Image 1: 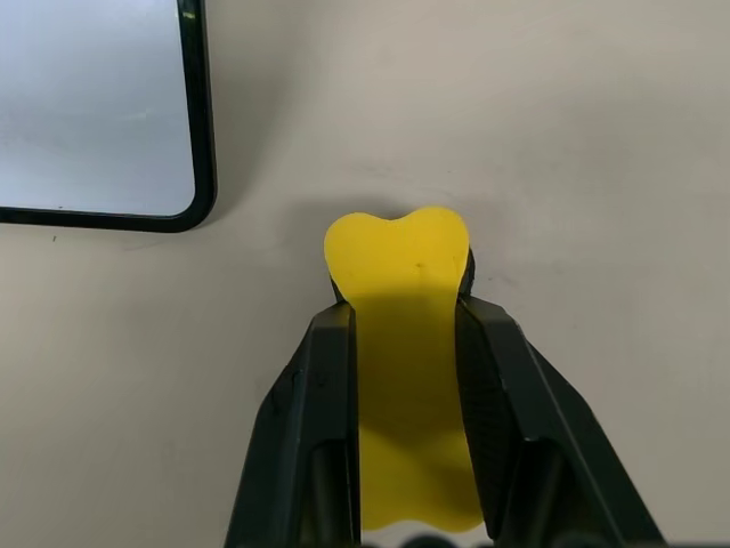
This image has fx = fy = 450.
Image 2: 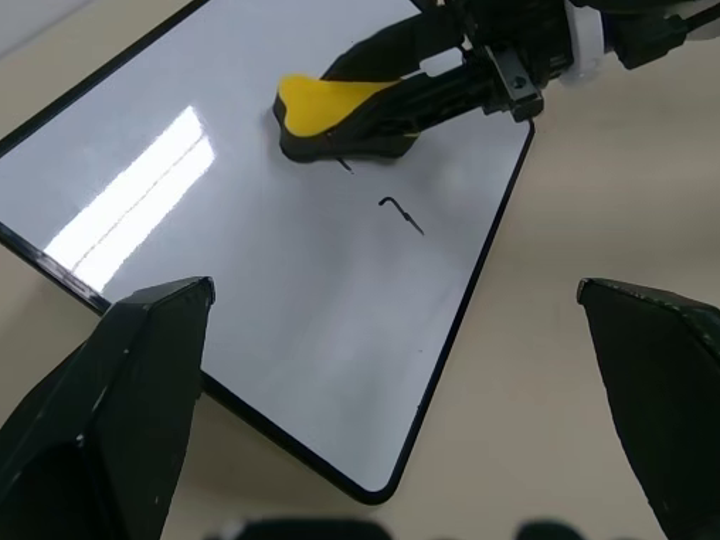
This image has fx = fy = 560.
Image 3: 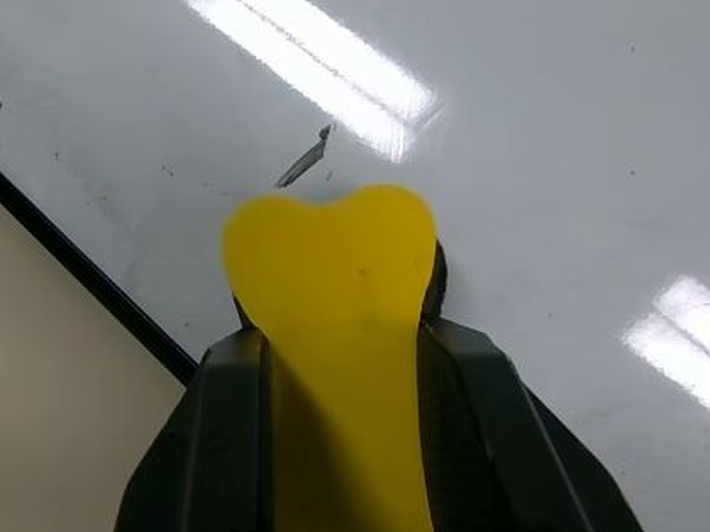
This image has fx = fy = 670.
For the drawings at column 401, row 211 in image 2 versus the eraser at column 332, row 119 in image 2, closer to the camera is the eraser.
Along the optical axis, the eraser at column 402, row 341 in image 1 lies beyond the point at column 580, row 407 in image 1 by 0.026 m.
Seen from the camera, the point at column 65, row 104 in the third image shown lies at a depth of 0.136 m.
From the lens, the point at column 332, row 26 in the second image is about 0.319 m away.
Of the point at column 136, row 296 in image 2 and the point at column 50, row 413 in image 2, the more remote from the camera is the point at column 136, row 296 in image 2.
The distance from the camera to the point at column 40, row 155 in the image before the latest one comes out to 0.209 m.
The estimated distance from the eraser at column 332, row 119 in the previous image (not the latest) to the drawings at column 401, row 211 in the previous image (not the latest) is 0.069 m.
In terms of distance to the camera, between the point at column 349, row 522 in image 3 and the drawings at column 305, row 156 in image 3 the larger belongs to the drawings at column 305, row 156 in image 3.
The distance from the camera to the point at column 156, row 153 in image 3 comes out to 0.136 m.
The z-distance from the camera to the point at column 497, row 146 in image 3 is 0.136 m.
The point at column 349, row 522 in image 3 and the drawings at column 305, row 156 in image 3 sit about 0.073 m from each other.
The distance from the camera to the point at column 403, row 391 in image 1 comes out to 0.089 m.
